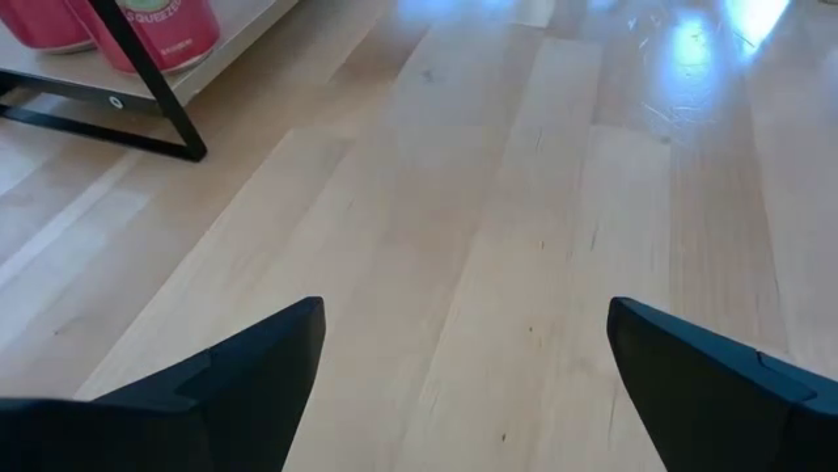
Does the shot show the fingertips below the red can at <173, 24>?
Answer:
yes
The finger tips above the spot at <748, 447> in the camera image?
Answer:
yes
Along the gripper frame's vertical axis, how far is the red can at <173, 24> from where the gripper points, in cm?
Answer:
9 up
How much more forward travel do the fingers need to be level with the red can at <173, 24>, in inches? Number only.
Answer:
6
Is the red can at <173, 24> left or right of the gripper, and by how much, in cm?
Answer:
14 to the left
